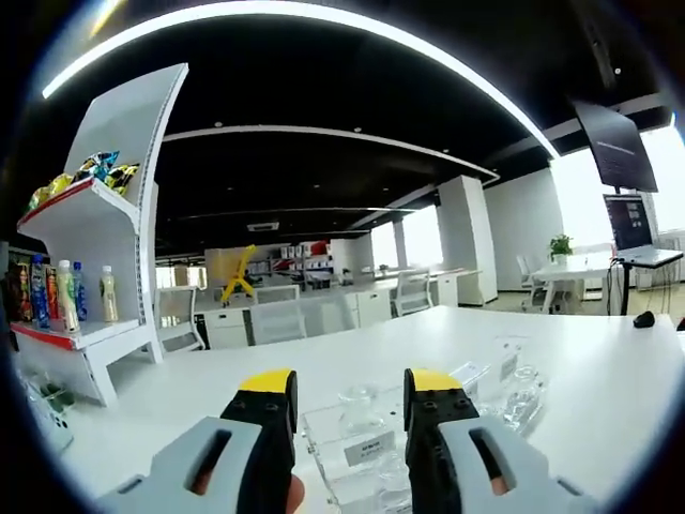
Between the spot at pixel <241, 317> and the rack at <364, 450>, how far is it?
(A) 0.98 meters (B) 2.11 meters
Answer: (B)
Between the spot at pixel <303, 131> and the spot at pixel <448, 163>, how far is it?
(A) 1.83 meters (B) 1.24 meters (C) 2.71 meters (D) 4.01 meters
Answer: (C)
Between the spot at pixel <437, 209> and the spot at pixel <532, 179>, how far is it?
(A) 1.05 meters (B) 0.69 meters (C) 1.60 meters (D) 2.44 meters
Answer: (D)
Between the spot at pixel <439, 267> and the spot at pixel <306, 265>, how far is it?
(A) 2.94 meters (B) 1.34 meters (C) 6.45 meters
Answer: (A)
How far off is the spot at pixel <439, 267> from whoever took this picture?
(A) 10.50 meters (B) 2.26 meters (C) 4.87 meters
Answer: (C)
